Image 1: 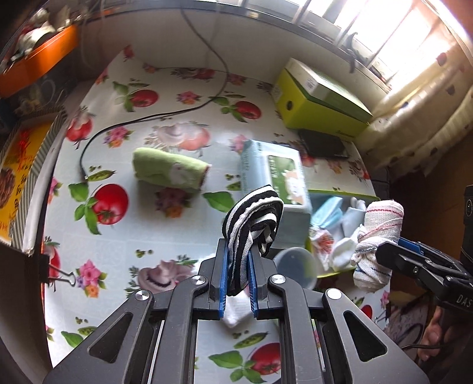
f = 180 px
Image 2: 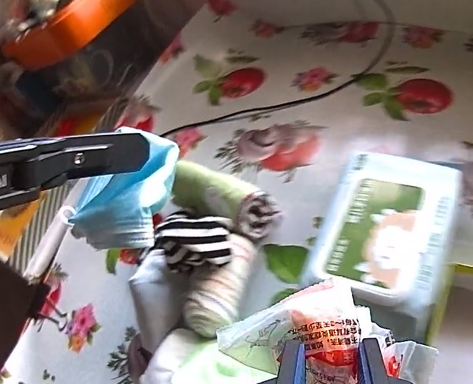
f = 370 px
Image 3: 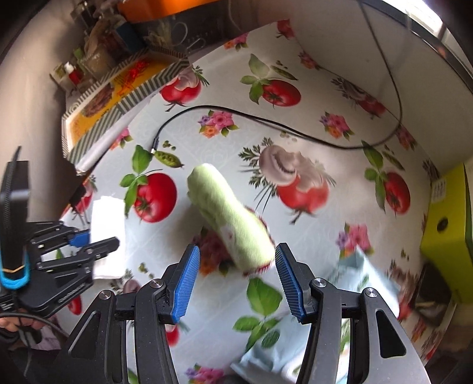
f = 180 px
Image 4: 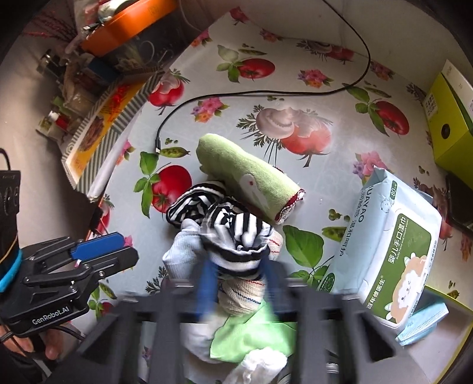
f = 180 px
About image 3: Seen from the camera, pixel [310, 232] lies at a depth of 19 cm.
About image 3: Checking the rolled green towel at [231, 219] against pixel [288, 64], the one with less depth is the rolled green towel at [231, 219].
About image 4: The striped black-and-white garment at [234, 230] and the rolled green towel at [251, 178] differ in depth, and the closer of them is the striped black-and-white garment.
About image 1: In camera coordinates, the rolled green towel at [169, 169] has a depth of 23 cm.
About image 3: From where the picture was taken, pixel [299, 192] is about 21 cm away.
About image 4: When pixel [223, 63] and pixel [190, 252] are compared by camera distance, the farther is pixel [223, 63].
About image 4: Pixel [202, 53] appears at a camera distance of 25 cm.
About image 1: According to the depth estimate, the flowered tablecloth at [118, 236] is 22 cm from the camera.
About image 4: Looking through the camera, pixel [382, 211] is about 11 cm away.
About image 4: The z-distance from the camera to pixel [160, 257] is 21 cm.
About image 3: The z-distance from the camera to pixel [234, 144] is 23 cm.
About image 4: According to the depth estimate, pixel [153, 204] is 23 cm from the camera.
